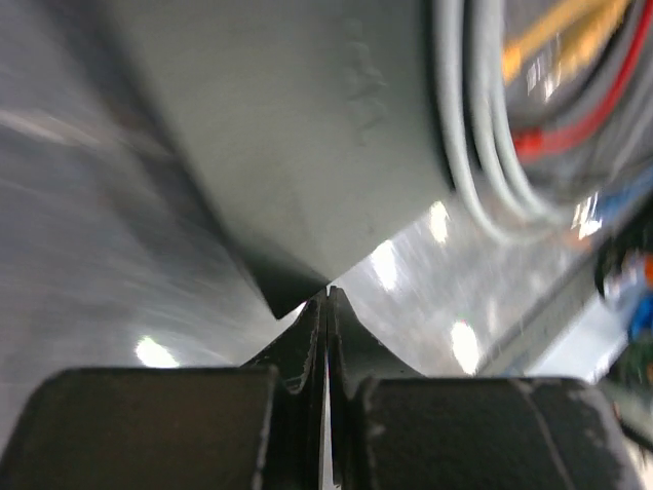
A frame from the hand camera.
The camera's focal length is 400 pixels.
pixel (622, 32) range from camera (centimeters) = 24.0
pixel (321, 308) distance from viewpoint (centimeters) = 12.5
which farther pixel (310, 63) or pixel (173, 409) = pixel (310, 63)
